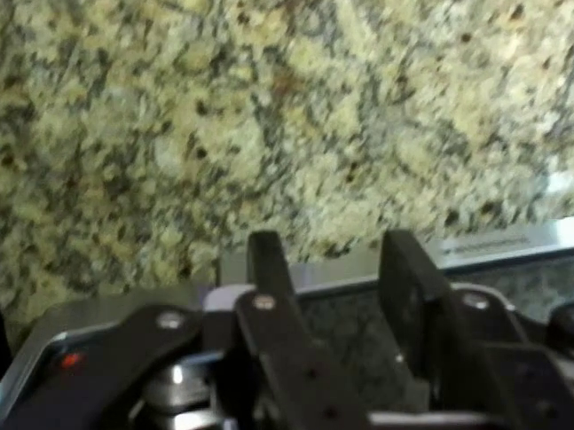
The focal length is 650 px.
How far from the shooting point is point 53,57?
1.204 ft

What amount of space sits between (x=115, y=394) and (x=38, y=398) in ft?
0.04

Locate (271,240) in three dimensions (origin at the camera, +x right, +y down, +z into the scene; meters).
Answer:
(-0.004, 0.006, 0.164)

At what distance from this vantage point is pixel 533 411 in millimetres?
93

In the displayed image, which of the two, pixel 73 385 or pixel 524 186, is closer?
pixel 73 385

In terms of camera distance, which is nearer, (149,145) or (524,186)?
(149,145)

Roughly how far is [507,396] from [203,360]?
1.98 inches

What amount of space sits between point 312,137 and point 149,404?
0.30 m

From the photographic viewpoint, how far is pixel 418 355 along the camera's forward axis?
0.492ft

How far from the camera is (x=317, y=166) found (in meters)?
0.40

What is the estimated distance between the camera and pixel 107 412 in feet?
0.30

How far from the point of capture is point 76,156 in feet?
1.25

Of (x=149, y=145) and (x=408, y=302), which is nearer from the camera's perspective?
(x=408, y=302)

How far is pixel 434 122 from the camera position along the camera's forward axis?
0.41 metres

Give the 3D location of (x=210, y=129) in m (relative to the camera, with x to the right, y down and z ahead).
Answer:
(-0.046, -0.052, 0.388)

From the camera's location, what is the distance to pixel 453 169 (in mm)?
413

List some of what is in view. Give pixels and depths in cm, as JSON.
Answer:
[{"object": "counter", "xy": [269, 98], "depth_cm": 38.9}]

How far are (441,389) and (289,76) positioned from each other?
0.910 feet
